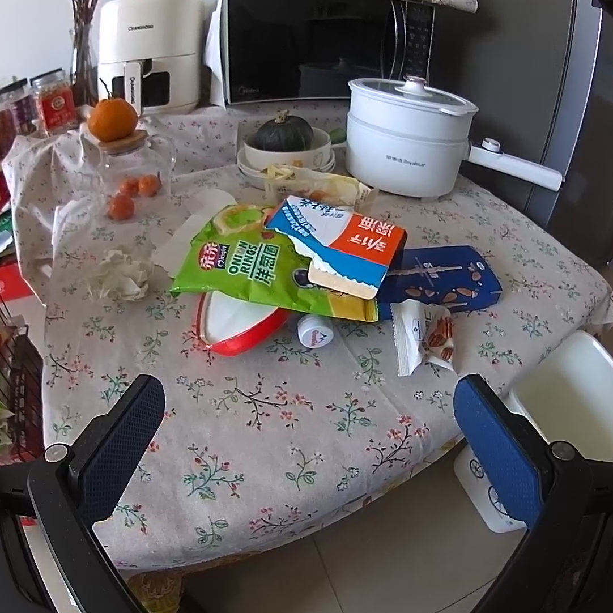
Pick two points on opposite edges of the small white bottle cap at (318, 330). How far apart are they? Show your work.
Actual size ≈ 3.3 cm
Edge pixels: (297, 334), (332, 328)
Apparent size = √((332 − 297)² + (334 − 328)²) = 36 px
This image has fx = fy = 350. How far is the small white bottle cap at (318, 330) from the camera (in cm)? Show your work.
Distance = focal length × actual size / apparent size = 350 × 3.3 / 36 = 32.1 cm
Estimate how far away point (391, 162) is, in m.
0.58
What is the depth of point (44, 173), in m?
0.59
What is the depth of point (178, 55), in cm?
61.6
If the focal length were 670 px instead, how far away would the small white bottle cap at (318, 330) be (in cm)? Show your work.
Distance = focal length × actual size / apparent size = 670 × 3.3 / 36 = 61.4 cm
